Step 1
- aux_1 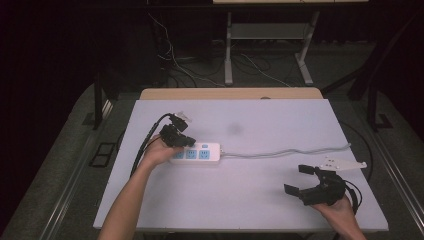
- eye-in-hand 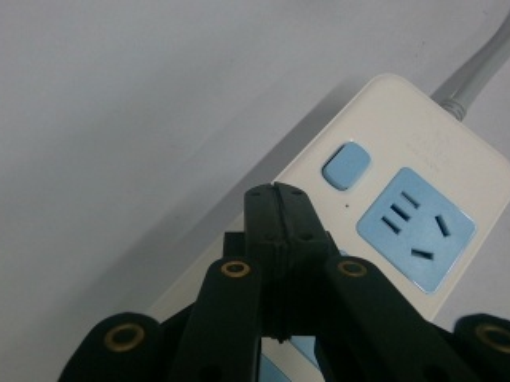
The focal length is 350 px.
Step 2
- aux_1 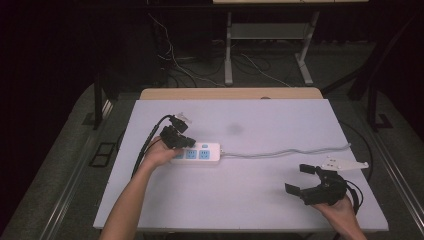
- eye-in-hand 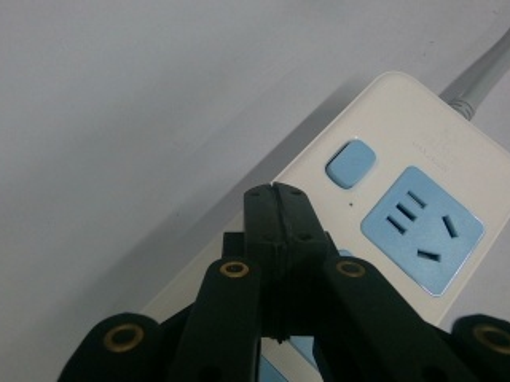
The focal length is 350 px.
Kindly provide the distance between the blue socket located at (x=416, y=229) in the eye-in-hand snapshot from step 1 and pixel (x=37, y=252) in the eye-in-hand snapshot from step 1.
From the blue socket located at (x=416, y=229) in the eye-in-hand snapshot from step 1 to pixel (x=37, y=252) in the eye-in-hand snapshot from step 1 it is 5.6 inches.

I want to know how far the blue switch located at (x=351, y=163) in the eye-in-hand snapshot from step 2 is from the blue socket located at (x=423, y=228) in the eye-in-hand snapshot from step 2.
The blue socket located at (x=423, y=228) in the eye-in-hand snapshot from step 2 lies at a distance from the blue switch located at (x=351, y=163) in the eye-in-hand snapshot from step 2 of about 1.3 inches.

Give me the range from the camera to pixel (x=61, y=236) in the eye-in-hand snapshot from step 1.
From the lens, pixel (x=61, y=236) in the eye-in-hand snapshot from step 1 is about 5.2 inches away.

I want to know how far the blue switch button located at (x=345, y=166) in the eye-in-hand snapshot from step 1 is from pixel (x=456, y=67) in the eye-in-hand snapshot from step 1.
Between the blue switch button located at (x=345, y=166) in the eye-in-hand snapshot from step 1 and pixel (x=456, y=67) in the eye-in-hand snapshot from step 1, the distance is 4.3 inches.

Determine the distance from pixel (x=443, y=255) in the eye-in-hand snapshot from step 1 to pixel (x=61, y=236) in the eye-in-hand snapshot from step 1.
distance from pixel (x=443, y=255) in the eye-in-hand snapshot from step 1 to pixel (x=61, y=236) in the eye-in-hand snapshot from step 1 is roughly 5.6 inches

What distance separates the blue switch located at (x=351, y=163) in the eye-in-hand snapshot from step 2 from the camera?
From where the picture was taken, the blue switch located at (x=351, y=163) in the eye-in-hand snapshot from step 2 is about 4.9 inches away.

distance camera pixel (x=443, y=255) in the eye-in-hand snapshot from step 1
Relative to the camera, pixel (x=443, y=255) in the eye-in-hand snapshot from step 1 sits at a depth of 4.8 inches.

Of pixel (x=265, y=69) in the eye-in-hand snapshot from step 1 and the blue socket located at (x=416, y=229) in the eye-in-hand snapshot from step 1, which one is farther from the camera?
Looking at the blue socket located at (x=416, y=229) in the eye-in-hand snapshot from step 1 and pixel (x=265, y=69) in the eye-in-hand snapshot from step 1, the one further back is pixel (x=265, y=69) in the eye-in-hand snapshot from step 1.

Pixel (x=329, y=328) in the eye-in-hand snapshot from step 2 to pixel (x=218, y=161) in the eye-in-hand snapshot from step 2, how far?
Pixel (x=329, y=328) in the eye-in-hand snapshot from step 2 and pixel (x=218, y=161) in the eye-in-hand snapshot from step 2 are 3.7 inches apart.

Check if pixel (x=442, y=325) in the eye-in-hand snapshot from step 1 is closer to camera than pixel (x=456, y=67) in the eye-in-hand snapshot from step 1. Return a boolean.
True

